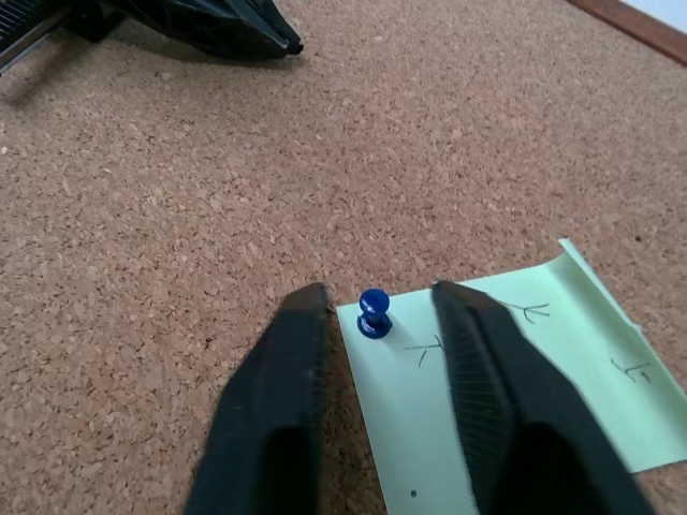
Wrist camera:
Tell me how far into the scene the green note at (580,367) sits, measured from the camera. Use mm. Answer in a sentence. I'd estimate 100 millimetres.
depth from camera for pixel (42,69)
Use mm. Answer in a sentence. The camera is 155 millimetres from pixel (42,69).
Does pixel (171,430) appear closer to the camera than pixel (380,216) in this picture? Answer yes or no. Yes
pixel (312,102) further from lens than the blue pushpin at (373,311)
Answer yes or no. Yes
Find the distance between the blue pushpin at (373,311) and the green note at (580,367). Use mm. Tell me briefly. About 52 millimetres, straight-line.
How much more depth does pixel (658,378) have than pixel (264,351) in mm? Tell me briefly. Estimated 26 millimetres.
